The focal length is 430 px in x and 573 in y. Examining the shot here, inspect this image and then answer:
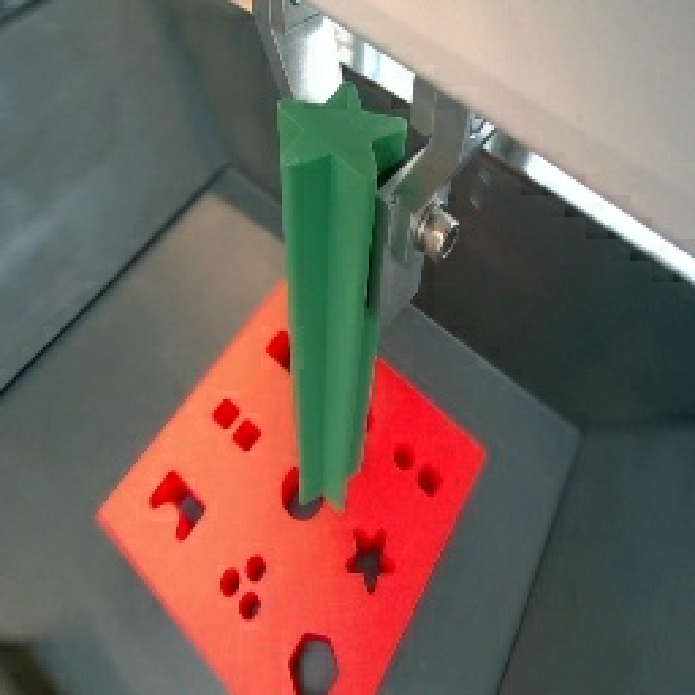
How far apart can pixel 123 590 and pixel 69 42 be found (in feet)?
1.416

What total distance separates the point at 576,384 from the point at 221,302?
375 millimetres

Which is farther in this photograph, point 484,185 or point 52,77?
point 52,77

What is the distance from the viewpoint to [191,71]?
531mm

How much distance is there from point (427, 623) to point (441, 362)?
19.3 centimetres

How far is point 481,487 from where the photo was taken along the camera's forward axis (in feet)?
1.319

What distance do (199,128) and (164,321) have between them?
20.3 cm

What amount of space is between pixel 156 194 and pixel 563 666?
53.8 cm

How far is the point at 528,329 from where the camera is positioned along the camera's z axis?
41.5 centimetres

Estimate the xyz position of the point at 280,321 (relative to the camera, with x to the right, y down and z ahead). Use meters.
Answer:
(-0.057, -0.018, 0.409)

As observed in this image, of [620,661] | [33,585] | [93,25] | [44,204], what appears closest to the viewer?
[620,661]

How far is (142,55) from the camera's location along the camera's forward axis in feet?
1.640

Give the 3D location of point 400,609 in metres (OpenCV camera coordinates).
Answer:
(0.045, 0.146, 0.313)

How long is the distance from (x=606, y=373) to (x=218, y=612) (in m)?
0.367

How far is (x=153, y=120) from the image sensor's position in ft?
1.659

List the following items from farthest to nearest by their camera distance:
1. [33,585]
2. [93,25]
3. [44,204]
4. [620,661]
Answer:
1. [93,25]
2. [44,204]
3. [33,585]
4. [620,661]

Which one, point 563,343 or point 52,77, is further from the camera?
point 52,77

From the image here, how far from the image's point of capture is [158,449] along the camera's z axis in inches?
14.02

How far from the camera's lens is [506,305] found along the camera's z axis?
1.374ft

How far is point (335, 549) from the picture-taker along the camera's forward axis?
1.078 feet

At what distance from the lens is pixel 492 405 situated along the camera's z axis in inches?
17.15

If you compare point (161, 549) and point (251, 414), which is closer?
point (161, 549)

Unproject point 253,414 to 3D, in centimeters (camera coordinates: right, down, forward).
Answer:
(-7.5, 4.4, 37.1)
